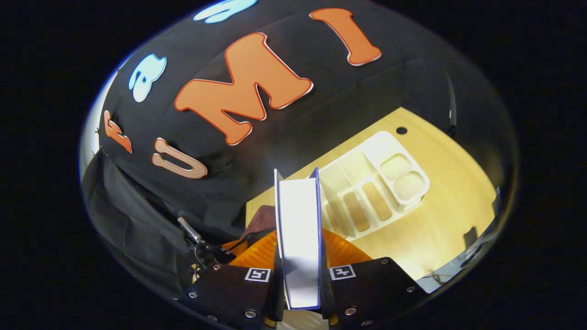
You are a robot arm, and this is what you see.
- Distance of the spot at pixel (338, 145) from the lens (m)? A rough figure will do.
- 0.68 m
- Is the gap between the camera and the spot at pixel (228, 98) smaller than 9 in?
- no
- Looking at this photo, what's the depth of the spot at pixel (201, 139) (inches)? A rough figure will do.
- 18 in
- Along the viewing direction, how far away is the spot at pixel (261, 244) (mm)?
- 106 mm
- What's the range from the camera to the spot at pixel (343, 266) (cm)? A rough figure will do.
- 6 cm
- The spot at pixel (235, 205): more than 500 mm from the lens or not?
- yes
